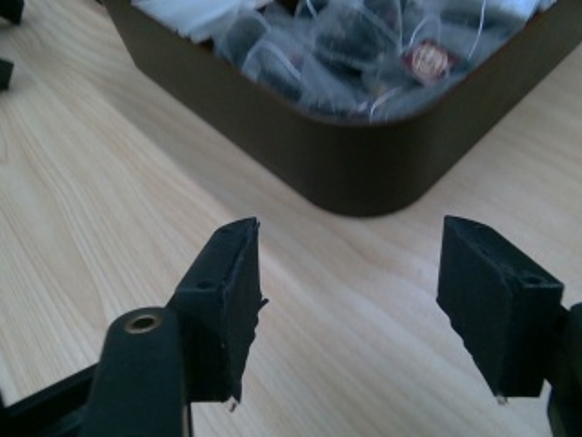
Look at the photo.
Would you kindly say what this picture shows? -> It shows a gripper's open black fingers over a light wood-grain surface, in front of a dark container filled with see-through packets.
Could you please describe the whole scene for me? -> A dark, round-cornered container sits on a light surface with a wood grain, and it holds a number of see-through packets with dark contents and pale strings. One round, dark red tag with pale markings stands out among them. In the foreground, two black gripper fingers reach in from the left and right, with nothing held between them.
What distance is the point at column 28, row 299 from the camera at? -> 7.7 inches
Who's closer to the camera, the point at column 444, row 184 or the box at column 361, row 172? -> the box at column 361, row 172
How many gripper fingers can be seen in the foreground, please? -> There are two gripper fingers in the foreground.
